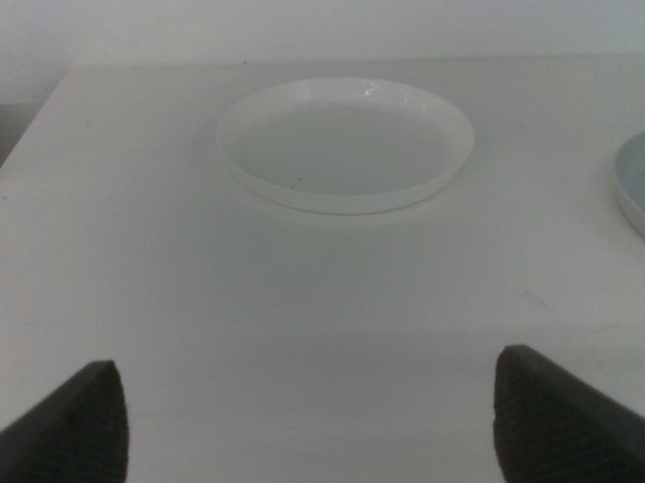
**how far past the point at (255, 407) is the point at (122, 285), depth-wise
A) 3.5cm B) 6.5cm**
B)

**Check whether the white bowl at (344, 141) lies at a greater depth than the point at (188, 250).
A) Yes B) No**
A)

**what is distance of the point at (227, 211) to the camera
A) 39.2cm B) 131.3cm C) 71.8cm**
A)

